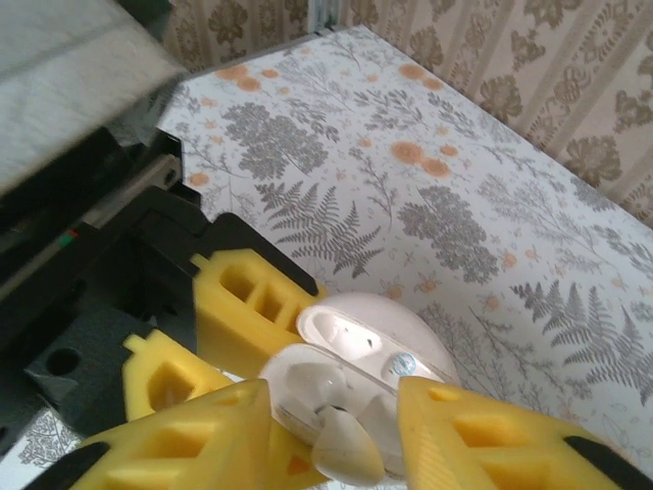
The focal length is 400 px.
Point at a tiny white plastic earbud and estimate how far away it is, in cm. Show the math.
Location: (345, 454)
Opposite edges: (316, 441), (379, 452)
Size in pixels = sqrt((379 - 316)^2 + (452 - 441)^2) = 64 px
Real size ≈ 1.6 cm
Distance = focal length * real size / size in pixels = 400 * 1.6 / 64 = 10.0 cm
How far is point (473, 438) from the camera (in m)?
0.072
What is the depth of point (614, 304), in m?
0.390
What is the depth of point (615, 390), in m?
0.342
